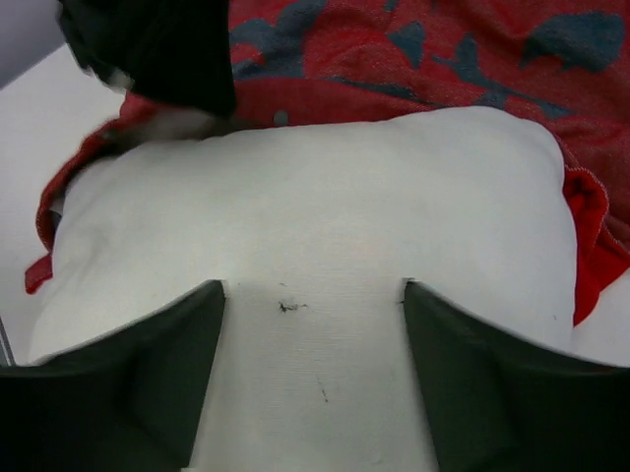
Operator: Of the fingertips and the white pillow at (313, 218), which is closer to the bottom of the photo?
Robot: the fingertips
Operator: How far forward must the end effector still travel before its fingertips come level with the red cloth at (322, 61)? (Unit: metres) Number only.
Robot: 0.26
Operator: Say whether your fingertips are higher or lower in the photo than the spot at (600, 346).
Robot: higher
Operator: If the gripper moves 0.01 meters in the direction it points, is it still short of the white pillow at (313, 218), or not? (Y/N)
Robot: Y
